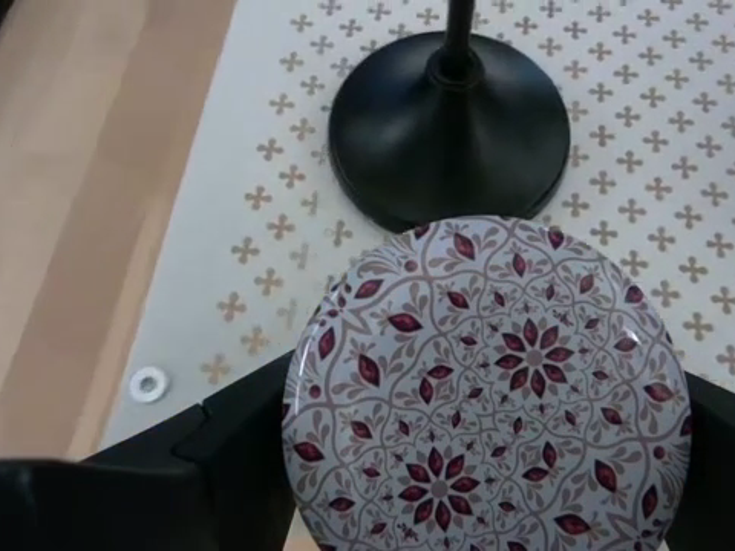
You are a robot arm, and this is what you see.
i need the depth for the red floral lid at pixel x=484, y=375
Answer in a sentence.
Answer:
From the lens, the red floral lid at pixel x=484, y=375 is about 7cm away.
At what distance from the camera does the point at x=426, y=320 appear? Tell me briefly.
Answer:
The point at x=426, y=320 lies at roughly 7cm from the camera.
The point at x=668, y=470: more than 5cm from the lens or not? Write 1 for yes and 0 for no.
Answer:
1
30cm — is the point at x=717, y=133 closer than that to the camera? Write 1 for yes and 0 for no.
Answer:
1
Camera-to-point at x=383, y=88 range? Tell me briefly.
Answer:
The point at x=383, y=88 lies at roughly 14cm from the camera.
The point at x=587, y=155 is how far from the camera? Answer in a sentence.
Answer:
The photo places the point at x=587, y=155 at a depth of 14cm.
